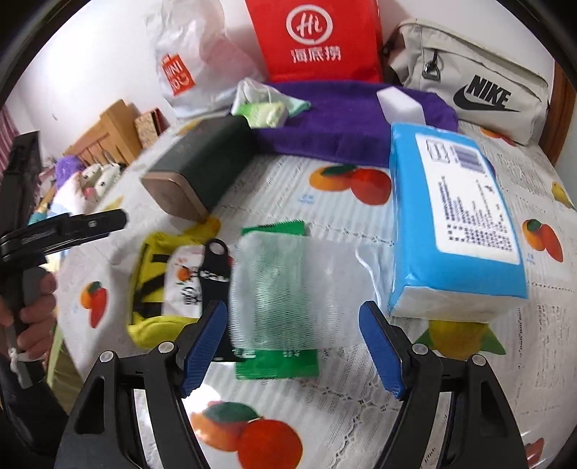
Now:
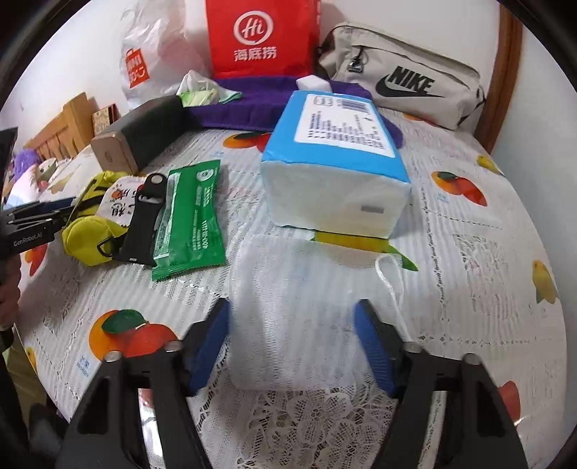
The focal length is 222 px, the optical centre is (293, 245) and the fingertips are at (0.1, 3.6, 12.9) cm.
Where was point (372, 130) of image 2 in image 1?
[497, 212]
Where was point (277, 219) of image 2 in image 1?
[397, 313]
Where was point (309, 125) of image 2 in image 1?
[443, 212]
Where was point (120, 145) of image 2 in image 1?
[181, 188]
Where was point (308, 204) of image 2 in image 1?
[435, 308]
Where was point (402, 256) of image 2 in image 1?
[496, 341]
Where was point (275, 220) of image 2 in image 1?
[393, 313]
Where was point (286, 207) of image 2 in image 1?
[413, 308]
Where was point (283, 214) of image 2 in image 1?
[406, 311]
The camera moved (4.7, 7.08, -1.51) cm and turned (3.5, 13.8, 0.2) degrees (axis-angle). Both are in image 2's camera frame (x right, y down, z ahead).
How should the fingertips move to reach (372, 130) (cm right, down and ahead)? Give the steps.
Match in image 1: (497, 212)
Lens distortion: too large to triangulate
Depth ≈ 14.2 cm
Right of the camera ≈ 5.9 cm
Down from the camera ≈ -8.6 cm
Offset = (right, down, depth) - fingertips = (5.9, -8.6, 14.2) - (0.1, 3.6, 12.9) = (5.8, -12.2, 1.3) cm
Would closing now pinch that exact spot? no
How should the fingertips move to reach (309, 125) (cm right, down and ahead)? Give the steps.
Match in image 1: (443, 212)
Lens distortion: too large to triangulate
Depth ≈ 13.9 cm
Right of the camera ≈ 1.1 cm
Down from the camera ≈ -8.4 cm
Offset = (right, down, depth) - fingertips = (1.1, -8.4, 13.9) - (0.1, 3.6, 12.9) = (1.0, -12.0, 1.0) cm
Would closing now pinch that exact spot? no
